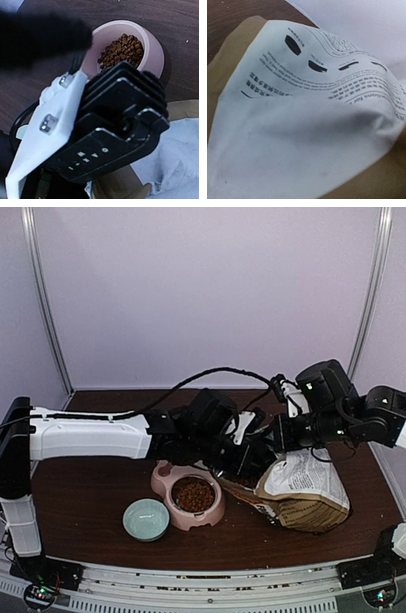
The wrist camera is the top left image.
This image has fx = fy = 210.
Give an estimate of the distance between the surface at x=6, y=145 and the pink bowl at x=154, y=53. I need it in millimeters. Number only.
280
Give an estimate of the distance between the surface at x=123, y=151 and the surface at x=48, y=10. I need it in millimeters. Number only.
598
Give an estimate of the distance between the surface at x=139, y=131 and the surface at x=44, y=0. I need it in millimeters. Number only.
656
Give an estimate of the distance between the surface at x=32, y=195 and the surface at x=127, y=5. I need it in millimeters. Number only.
437
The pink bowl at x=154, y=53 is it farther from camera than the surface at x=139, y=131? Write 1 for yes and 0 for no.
1
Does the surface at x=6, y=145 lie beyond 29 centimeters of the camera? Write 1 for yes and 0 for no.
0
